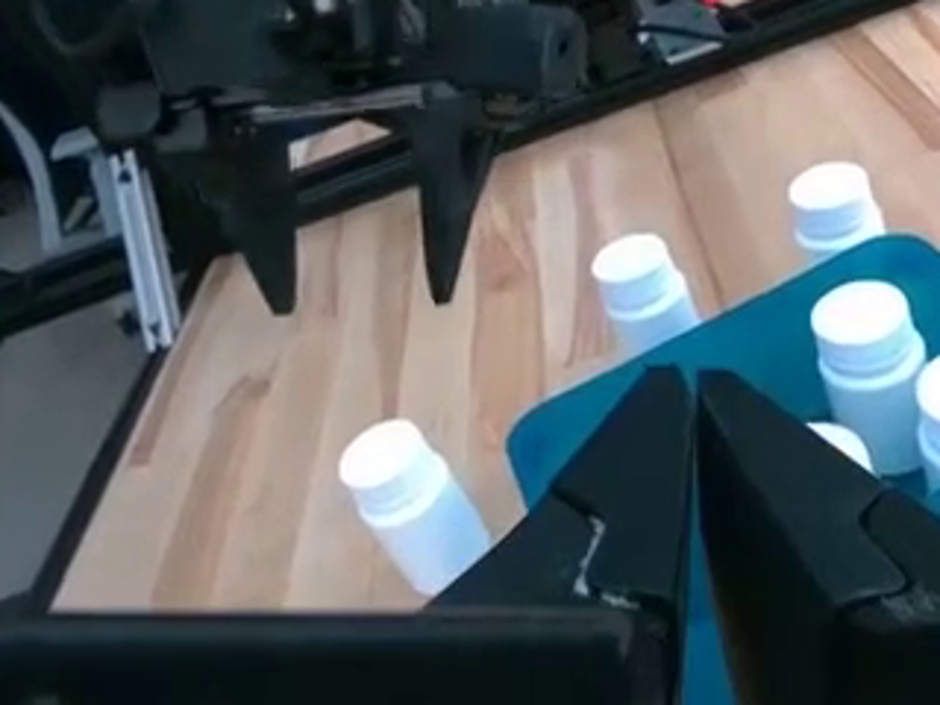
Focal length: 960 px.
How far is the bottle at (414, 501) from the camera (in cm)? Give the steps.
Physical span ≈ 3.8 cm
Edge pixels: (373, 532), (451, 475)
Span in the image = √((451 - 373)² + (532 - 475)²) = 97 px
Distance = focal length × physical span / span in the image = 960 × 3.8 / 97 = 37.6 cm
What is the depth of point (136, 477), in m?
0.556
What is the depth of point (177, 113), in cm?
37.0
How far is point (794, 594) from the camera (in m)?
0.070
